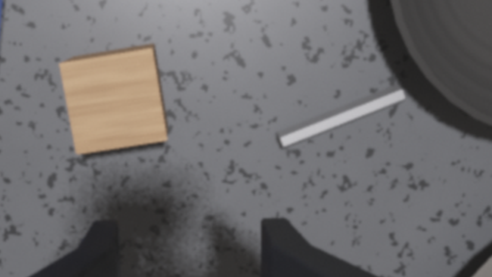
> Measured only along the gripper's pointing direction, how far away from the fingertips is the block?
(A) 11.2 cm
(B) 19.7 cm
A
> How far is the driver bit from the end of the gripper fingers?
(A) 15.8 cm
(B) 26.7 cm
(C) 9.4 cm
A
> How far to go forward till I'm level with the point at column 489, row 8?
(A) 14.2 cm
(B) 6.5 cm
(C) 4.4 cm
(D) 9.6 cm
A
